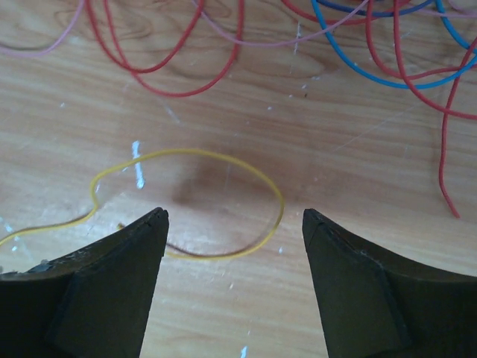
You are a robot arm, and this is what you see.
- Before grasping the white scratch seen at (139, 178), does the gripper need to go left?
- yes
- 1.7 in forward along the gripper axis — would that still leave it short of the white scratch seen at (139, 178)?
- no
